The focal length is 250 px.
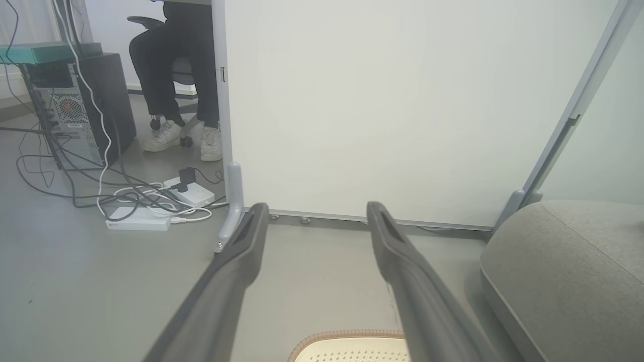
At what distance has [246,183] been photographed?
2.555 feet

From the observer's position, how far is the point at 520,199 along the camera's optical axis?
2.707 feet

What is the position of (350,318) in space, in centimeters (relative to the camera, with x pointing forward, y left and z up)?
(60.8, -6.9, -31.7)

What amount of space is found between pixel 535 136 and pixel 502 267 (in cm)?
43.9

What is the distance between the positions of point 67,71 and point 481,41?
1392 mm

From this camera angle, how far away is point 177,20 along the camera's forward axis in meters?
1.04

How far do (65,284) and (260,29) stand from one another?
2.642ft

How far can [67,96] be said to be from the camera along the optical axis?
902 millimetres

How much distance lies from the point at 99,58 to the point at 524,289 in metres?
1.75

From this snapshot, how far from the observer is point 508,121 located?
0.70 meters

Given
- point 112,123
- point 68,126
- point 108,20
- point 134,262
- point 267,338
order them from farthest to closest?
point 108,20, point 112,123, point 68,126, point 134,262, point 267,338

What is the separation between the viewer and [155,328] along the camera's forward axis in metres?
0.53

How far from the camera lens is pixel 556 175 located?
2.593 feet

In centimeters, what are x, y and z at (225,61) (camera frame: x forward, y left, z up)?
(59.8, 24.3, 32.4)

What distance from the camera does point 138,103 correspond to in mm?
2049

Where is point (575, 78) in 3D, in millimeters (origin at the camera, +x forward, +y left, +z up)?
(635, -696, 313)

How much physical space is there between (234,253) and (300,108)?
634 millimetres

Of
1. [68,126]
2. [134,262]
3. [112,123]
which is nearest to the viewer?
[134,262]

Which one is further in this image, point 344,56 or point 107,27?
point 107,27

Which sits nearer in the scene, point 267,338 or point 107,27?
point 267,338

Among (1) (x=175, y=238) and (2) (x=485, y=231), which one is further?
(2) (x=485, y=231)

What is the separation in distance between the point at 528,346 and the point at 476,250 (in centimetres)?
43.3

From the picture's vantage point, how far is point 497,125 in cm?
70.2
